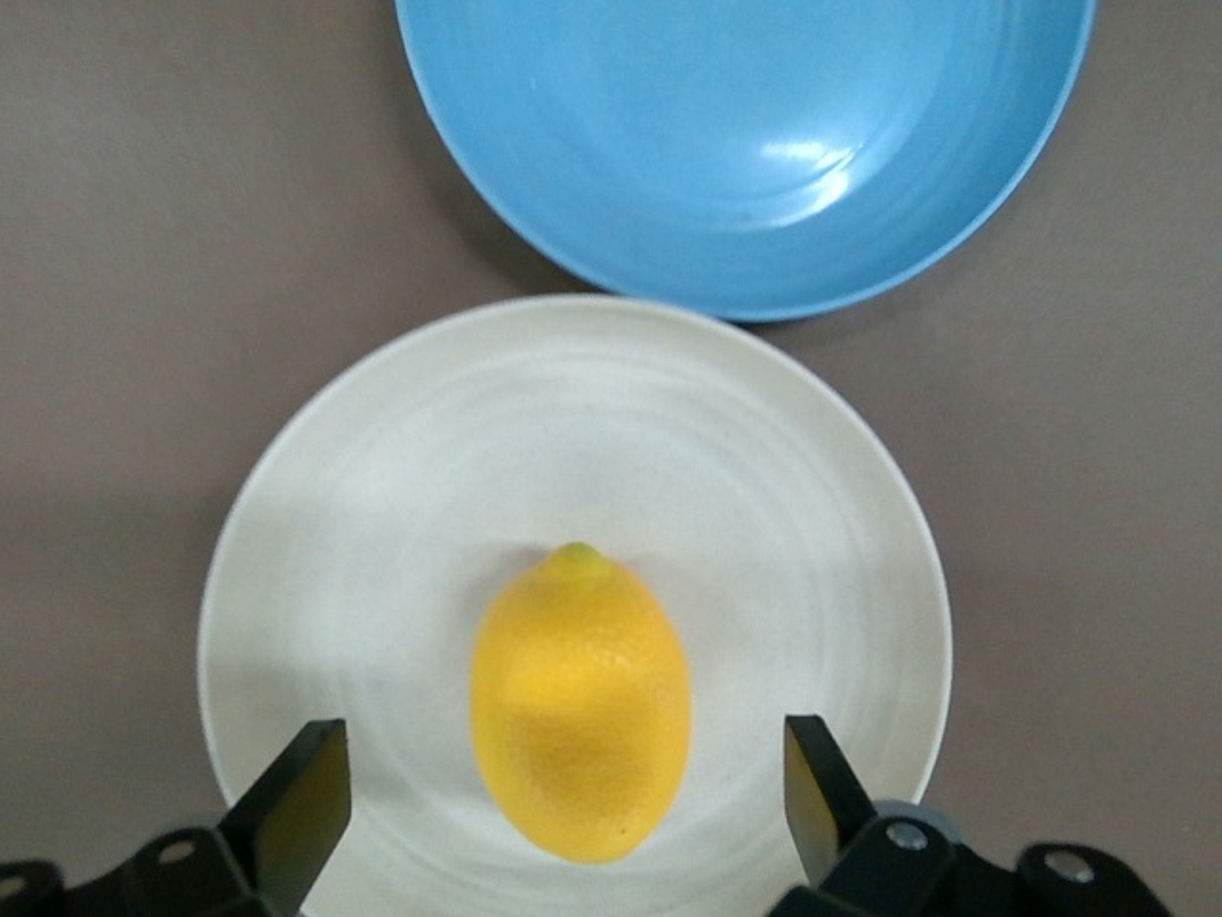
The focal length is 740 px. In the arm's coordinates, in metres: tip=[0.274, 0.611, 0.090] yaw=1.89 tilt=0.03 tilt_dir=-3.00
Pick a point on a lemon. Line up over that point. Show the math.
Lemon: at (579, 703)
Spot straight below the gripper: (571, 689)
Gap right in the image ~ 0.002 m
Gap up in the image ~ -0.004 m
Image right, in the arm's axes = (cos(yaw), sin(yaw)) = (cos(1.89), sin(1.89)) = (-0.314, 0.949)
Image up, in the arm's axes = (-sin(yaw), cos(yaw)) = (-0.949, -0.314)
Move = gap right * image right + gap up * image up = 0.002 * (-0.314, 0.949) + (-0.004) * (-0.949, -0.314) = (0.003, 0.003) m
Goal = tip + move = (0.274, 0.611) + (0.003, 0.003) = (0.277, 0.614) m
Distance to move = sqrt(0.003**2 + 0.003**2) = 0.004 m
Already lined up (within 0.02 m)? 0.004 < 0.02, so yes
